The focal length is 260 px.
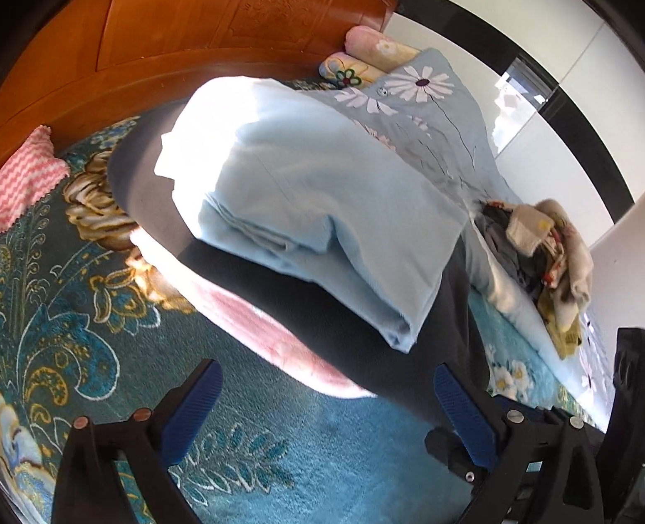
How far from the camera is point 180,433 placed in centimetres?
5.9

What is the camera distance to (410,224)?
0.178 meters

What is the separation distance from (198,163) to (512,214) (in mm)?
590

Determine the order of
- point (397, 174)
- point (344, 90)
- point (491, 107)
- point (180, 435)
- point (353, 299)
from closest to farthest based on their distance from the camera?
point (180, 435), point (353, 299), point (397, 174), point (344, 90), point (491, 107)

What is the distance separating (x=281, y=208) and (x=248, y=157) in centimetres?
4.8

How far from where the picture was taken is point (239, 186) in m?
0.146

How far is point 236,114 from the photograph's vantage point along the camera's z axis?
0.166m

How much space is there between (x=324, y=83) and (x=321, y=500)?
42.27 inches

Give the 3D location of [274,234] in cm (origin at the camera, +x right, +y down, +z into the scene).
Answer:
(-2.7, -1.5, 14.1)

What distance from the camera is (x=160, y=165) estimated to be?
0.461 feet

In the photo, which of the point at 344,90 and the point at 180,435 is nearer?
the point at 180,435

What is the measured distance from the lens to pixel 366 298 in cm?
14.1

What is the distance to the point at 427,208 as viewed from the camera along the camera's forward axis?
19.6 cm

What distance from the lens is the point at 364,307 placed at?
13.9 cm

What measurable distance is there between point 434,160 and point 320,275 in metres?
0.566

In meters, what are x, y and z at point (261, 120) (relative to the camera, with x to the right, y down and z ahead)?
(-0.047, -0.110, 0.173)

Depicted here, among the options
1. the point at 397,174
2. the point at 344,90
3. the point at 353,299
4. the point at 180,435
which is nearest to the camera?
the point at 180,435

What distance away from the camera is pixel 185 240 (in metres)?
0.161

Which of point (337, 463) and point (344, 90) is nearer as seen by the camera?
point (337, 463)

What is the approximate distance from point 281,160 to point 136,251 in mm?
168

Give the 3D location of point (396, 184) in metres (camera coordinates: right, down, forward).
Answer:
(0.058, -0.063, 0.193)

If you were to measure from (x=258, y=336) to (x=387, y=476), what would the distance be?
0.602 ft

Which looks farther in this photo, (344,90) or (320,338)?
(344,90)
